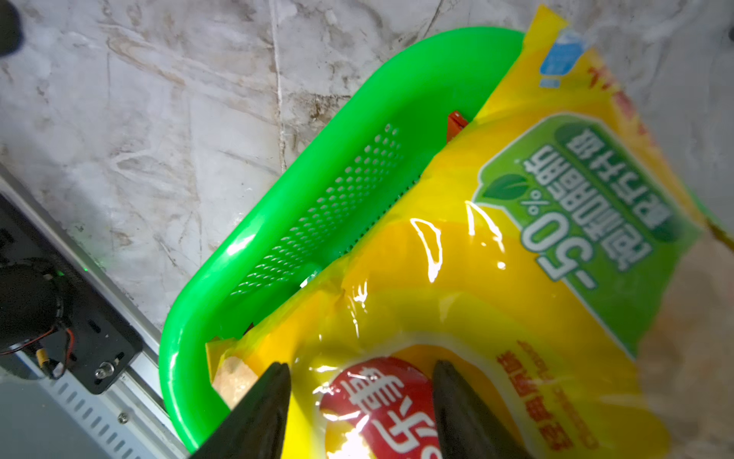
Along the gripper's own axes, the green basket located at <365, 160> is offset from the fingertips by 0.1 cm to the right, 5.6 cm up and 7.7 cm forward.
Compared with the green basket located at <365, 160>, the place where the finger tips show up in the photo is lower.
